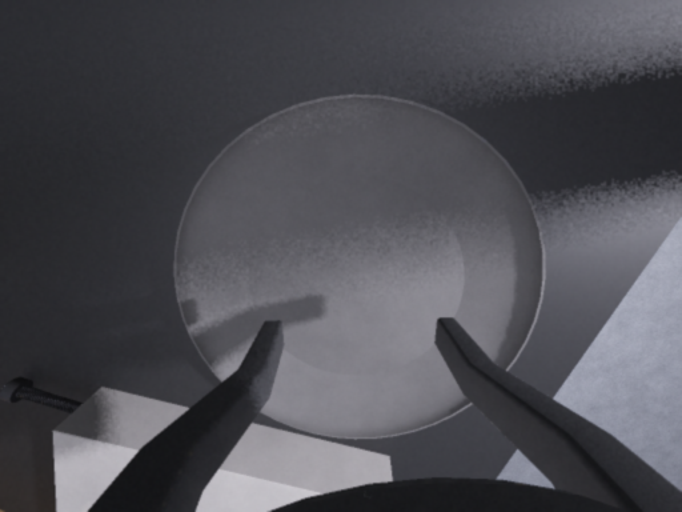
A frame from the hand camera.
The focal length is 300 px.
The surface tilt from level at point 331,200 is 0°.
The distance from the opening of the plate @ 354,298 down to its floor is 2 cm.
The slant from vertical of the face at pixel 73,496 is 90°.
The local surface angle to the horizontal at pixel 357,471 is 90°.
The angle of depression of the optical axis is 72°.
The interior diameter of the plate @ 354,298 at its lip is 19 cm.
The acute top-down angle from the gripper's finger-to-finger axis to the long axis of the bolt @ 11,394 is 20°.
